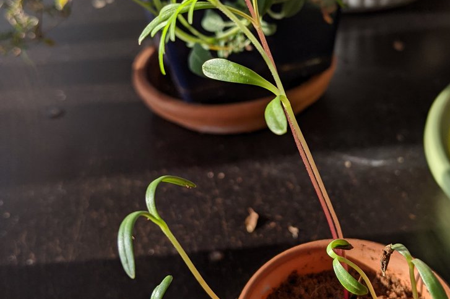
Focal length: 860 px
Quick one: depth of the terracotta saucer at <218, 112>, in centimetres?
44.5
